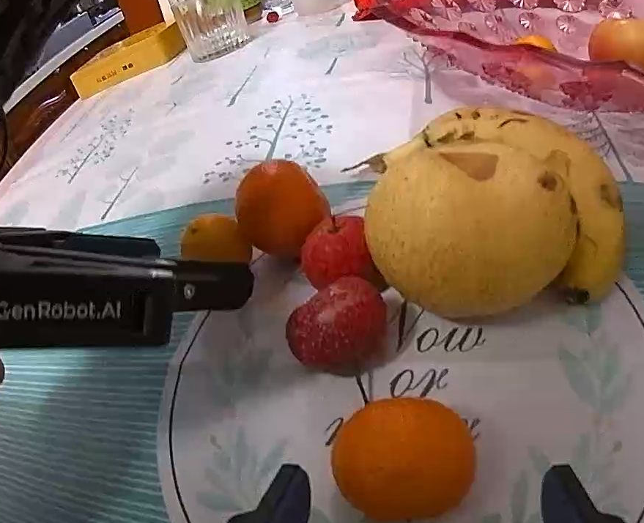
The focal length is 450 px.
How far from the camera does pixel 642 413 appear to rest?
0.12m

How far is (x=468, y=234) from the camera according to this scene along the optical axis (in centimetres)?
12.5

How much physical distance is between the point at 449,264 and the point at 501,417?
2.18 inches

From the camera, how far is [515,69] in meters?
0.19

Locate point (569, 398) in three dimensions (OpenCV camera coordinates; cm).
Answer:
(8.4, 4.5, 13.0)

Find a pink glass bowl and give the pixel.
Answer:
(578, 71)

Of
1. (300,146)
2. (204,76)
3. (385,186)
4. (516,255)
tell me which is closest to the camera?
(516,255)

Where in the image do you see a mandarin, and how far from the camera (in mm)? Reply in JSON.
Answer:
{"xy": [404, 470], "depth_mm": 101}

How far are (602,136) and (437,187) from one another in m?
0.17

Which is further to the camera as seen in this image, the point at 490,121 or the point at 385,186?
the point at 490,121

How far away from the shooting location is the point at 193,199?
0.903ft

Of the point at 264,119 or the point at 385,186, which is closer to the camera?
the point at 385,186

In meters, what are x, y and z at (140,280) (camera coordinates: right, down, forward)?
(-0.049, 0.003, 0.114)

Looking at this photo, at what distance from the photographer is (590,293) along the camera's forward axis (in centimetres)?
14.4

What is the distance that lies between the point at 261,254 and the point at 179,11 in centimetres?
41.3

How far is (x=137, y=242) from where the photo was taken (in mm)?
221

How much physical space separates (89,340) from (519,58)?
7.81 inches

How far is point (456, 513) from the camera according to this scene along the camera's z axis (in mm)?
116

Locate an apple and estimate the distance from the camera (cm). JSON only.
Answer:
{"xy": [633, 45], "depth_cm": 20.7}

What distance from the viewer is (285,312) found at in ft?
0.62
